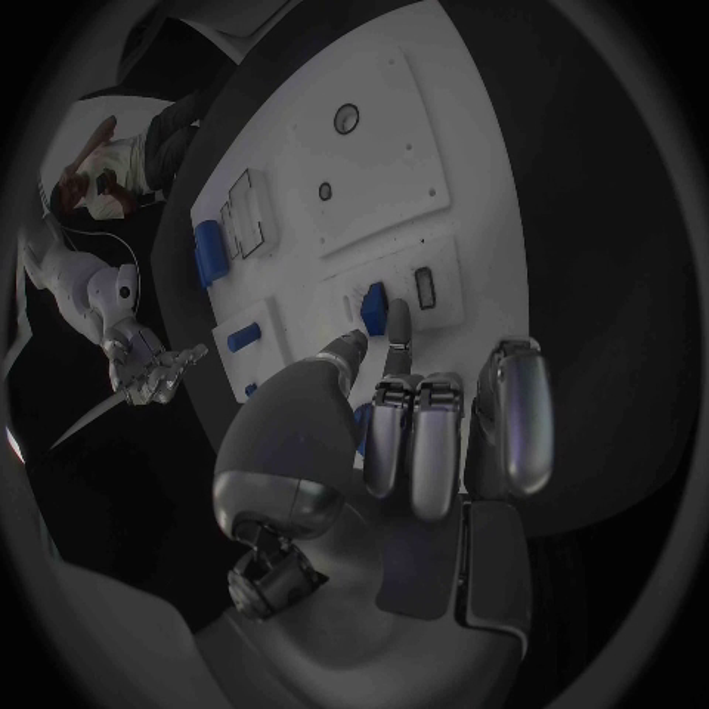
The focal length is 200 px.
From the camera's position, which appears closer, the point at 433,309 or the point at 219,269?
the point at 433,309

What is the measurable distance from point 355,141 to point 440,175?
2.63 inches

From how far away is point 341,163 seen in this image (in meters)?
0.128

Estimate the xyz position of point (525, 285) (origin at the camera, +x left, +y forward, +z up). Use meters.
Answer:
(-0.120, 0.111, 0.040)

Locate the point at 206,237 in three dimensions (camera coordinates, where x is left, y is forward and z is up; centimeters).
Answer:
(18.4, 18.9, 11.5)

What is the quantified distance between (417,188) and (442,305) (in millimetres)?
68

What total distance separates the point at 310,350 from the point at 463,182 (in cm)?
18.3

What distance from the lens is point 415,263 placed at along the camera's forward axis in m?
0.133

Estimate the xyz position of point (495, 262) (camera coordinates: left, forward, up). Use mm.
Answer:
(-97, 116, 52)

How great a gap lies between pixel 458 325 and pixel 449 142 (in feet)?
0.357

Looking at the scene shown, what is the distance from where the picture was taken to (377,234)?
0.144 metres

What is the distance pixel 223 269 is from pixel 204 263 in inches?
1.02

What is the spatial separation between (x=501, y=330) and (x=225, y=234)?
1.008 feet

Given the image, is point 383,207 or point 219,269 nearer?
point 383,207

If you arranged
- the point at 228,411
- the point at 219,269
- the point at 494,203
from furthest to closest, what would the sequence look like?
1. the point at 228,411
2. the point at 219,269
3. the point at 494,203

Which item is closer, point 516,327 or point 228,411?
point 516,327

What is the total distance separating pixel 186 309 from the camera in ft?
1.088

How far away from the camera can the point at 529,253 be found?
0.342 ft

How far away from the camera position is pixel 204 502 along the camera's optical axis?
603 mm

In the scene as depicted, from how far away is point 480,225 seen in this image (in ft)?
0.369

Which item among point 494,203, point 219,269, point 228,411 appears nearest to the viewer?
point 494,203

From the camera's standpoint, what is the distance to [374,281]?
150 millimetres

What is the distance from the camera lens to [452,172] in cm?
10.8
